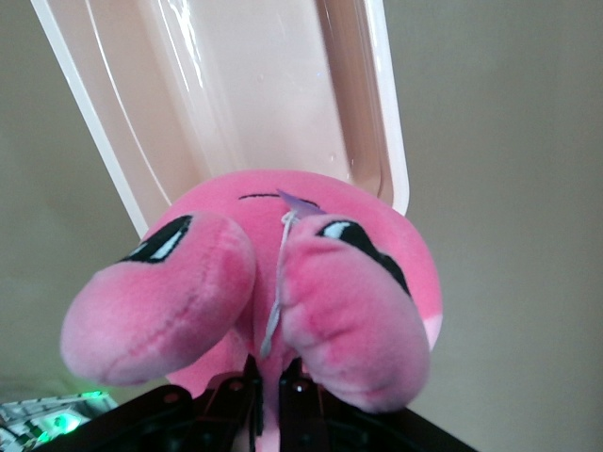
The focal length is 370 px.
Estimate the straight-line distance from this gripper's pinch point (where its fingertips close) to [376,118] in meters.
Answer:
0.201

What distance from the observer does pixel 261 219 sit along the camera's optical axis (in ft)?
0.478

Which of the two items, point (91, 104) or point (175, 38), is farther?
point (175, 38)

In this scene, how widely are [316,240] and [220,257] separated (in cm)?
3.0

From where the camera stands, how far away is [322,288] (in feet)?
0.330

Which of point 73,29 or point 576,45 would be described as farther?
point 576,45

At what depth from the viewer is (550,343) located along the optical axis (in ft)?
1.702

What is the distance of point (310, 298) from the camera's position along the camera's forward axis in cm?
10.1

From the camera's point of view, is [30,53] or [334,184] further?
[30,53]

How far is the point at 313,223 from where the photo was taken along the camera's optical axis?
0.399ft

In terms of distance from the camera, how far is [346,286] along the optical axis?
100mm

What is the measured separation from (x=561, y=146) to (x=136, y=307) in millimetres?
470

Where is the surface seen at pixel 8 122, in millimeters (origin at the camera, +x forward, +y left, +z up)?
(421, 345, 122)

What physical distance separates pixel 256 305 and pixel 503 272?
0.443m

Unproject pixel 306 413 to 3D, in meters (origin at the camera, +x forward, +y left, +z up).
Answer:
(0.101, -0.001, -0.052)

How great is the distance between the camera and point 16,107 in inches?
16.27

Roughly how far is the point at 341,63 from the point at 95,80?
0.229 m

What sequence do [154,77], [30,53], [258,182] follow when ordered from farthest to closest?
1. [30,53]
2. [154,77]
3. [258,182]

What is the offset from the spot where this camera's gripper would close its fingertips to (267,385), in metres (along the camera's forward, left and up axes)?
(-0.033, 0.002, 0.003)

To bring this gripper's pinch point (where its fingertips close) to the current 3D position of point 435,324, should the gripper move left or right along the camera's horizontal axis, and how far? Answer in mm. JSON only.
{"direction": "right", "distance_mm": 76}

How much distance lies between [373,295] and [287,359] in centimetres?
4.8

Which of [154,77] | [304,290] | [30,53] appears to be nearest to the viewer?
[304,290]

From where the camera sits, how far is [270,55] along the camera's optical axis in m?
0.380

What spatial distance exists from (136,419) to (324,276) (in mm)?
66

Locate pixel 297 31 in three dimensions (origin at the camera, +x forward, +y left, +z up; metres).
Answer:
(0.370, 0.007, 0.200)

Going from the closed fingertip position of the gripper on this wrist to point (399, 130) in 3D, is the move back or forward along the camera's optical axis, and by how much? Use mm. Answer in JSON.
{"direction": "forward", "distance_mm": 116}

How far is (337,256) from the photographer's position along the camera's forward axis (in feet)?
0.348
